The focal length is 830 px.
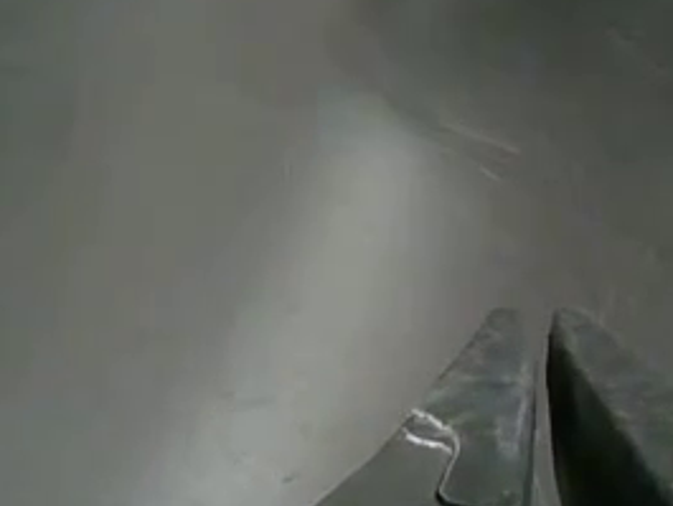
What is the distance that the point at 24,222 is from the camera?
0.727 feet

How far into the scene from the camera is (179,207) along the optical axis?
228 millimetres

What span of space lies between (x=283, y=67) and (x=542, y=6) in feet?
0.313

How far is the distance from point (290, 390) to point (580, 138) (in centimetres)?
12.0

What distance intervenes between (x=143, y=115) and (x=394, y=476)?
0.192m

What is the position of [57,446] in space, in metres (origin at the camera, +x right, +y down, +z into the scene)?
(-0.060, 0.042, 0.197)

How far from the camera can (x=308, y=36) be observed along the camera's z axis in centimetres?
26.0

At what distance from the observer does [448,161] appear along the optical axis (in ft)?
0.799

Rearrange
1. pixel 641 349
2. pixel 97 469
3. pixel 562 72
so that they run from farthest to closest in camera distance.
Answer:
pixel 562 72 → pixel 641 349 → pixel 97 469

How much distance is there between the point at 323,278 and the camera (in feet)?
0.730

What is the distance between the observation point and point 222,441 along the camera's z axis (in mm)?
201

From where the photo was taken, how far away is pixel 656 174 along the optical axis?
0.250m

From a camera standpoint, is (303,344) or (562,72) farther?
(562,72)

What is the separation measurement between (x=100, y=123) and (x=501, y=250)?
0.115 meters

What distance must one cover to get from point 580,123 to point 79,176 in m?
0.148

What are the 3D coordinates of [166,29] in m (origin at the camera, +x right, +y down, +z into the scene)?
(-0.049, -0.067, 0.255)

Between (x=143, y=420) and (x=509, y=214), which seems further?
(x=509, y=214)

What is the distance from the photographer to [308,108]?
24.7 cm

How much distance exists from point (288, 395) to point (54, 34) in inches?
4.96

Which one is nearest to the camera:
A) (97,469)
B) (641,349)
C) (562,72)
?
(97,469)

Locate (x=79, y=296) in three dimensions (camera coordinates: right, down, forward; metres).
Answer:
(-0.061, 0.010, 0.214)

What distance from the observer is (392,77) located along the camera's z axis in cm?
25.6

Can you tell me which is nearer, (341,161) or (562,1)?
(341,161)
